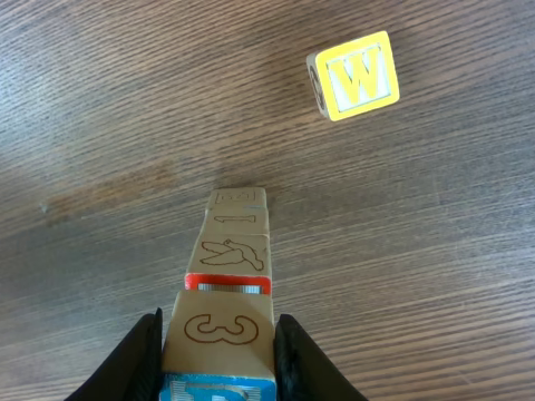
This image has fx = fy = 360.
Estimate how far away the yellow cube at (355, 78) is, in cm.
14.9
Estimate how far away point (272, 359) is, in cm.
8.8
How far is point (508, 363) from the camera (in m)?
0.231
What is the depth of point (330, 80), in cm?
15.3
